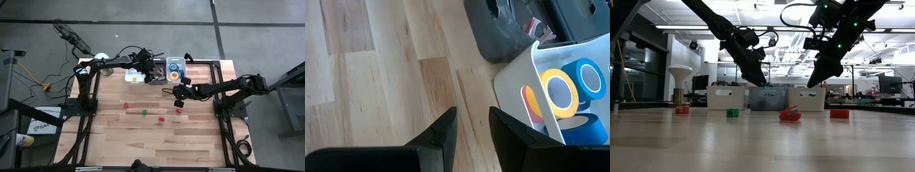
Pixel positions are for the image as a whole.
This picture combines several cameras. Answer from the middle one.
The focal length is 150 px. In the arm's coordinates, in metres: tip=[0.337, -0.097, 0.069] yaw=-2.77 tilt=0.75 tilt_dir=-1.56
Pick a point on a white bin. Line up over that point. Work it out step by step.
White bin: at (514, 86)
Going straight down, the gripper lands at: (448, 123)
Error right in the picture: about 0.066 m
Error up in the picture: about 0.040 m
Picture right, in the arm's axes = (cos(yaw), sin(yaw)) = (cos(-2.77), sin(-2.77)) = (-0.932, -0.363)
Picture up, in the arm's axes = (-sin(yaw), cos(yaw)) = (0.363, -0.932)
Move = error right * picture right + error up * picture up = 0.066 * (-0.932, -0.363) + 0.040 * (0.363, -0.932) = (-0.047, -0.061) m
New position = tip + move = (0.337, -0.097) + (-0.047, -0.061) = (0.290, -0.158) m
Distance to move = sqrt((-0.047)^2 + (-0.061)^2) = 0.077 m
Lined up already (within 0.02 m)? 0.077 >= 0.02, so no
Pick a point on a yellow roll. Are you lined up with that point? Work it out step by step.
Yellow roll: at (560, 93)
Going straight down, the gripper lands at: (448, 123)
Error right in the picture: about 0.130 m
Error up in the picture: about 0.036 m
Picture right, in the arm's axes = (cos(yaw), sin(yaw)) = (cos(-2.77), sin(-2.77)) = (-0.932, -0.363)
Picture up, in the arm's axes = (-sin(yaw), cos(yaw)) = (0.363, -0.932)
Move = error right * picture right + error up * picture up = 0.130 * (-0.932, -0.363) + 0.036 * (0.363, -0.932) = (-0.108, -0.081) m
New position = tip + move = (0.337, -0.097) + (-0.108, -0.081) = (0.229, -0.178) m
Distance to move = sqrt((-0.108)^2 + (-0.081)^2) = 0.135 m
Lined up (within 0.02 m)? 0.135 >= 0.02, so no
